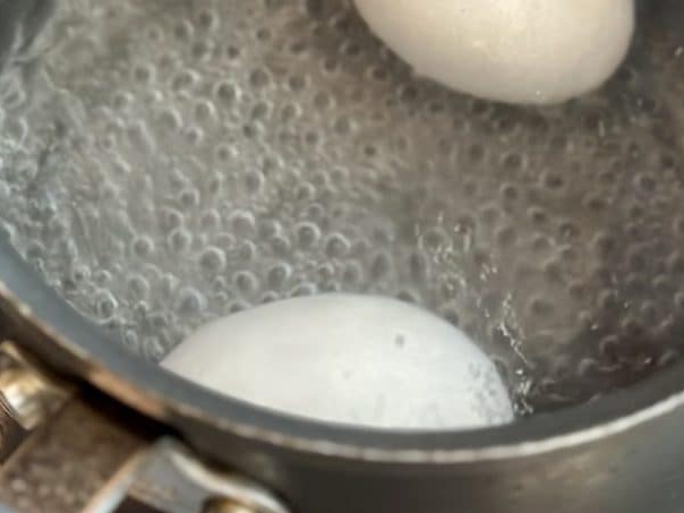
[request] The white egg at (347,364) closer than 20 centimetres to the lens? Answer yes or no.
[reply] no
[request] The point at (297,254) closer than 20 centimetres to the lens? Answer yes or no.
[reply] no
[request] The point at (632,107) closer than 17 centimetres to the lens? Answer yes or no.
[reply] no
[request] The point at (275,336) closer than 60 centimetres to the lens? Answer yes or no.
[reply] yes
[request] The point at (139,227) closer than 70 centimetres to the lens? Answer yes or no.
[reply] yes
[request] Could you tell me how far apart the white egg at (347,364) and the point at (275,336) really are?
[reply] around 1.3 centimetres
